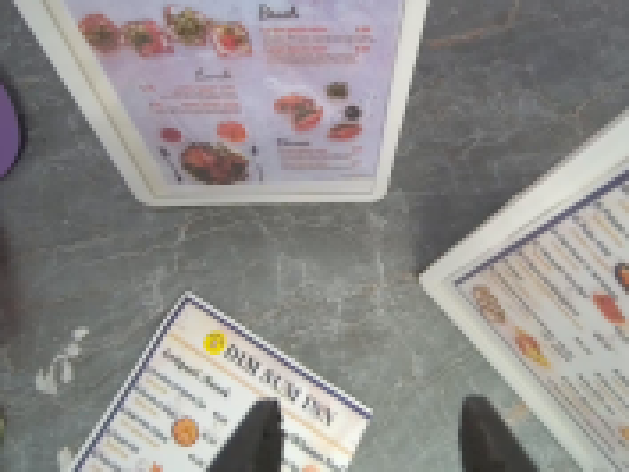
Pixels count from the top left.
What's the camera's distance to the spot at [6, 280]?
28.7 centimetres
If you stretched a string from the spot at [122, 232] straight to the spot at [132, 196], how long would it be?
2.5 centimetres
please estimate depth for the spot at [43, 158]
30.3 centimetres
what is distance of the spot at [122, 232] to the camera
29.1 centimetres
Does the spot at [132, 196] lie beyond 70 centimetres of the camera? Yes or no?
no
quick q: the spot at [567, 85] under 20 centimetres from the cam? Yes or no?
no
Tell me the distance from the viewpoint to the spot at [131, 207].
29.5 centimetres
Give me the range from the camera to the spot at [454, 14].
32.7 centimetres
